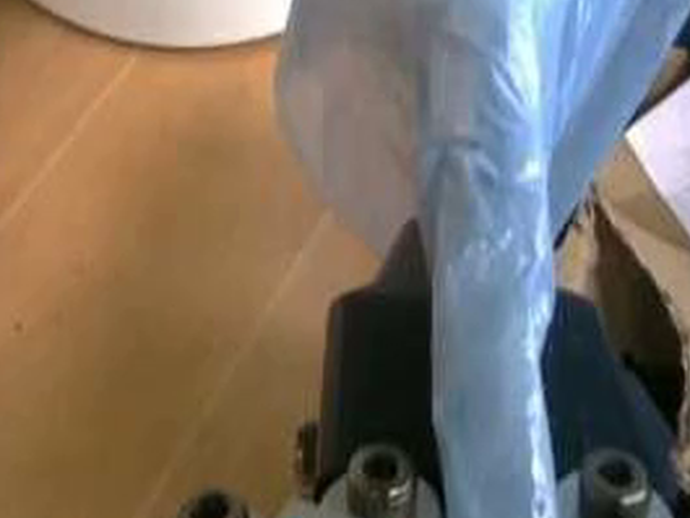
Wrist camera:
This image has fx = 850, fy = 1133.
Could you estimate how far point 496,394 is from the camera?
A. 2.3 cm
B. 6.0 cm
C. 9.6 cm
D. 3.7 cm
C
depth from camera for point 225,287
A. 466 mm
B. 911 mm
A
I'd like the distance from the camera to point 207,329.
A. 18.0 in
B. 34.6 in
A
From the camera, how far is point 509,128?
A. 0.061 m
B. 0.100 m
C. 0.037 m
B
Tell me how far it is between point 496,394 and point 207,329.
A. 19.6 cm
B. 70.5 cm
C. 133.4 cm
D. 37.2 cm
D
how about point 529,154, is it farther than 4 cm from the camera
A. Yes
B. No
A
